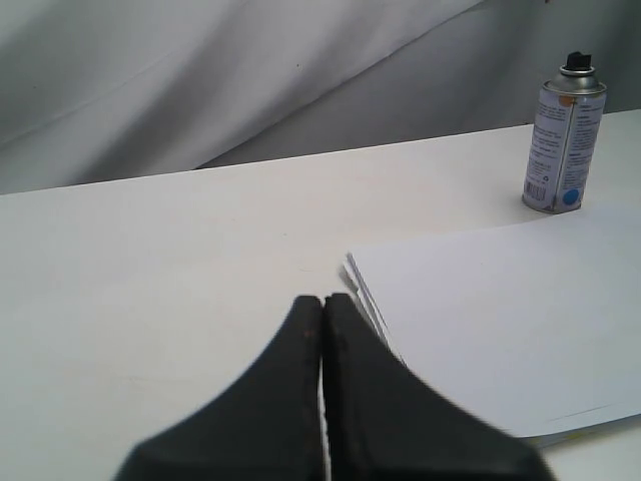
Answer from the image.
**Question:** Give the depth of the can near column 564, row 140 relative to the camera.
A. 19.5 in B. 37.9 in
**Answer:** A

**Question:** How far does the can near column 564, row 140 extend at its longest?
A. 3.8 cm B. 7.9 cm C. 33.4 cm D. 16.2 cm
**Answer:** D

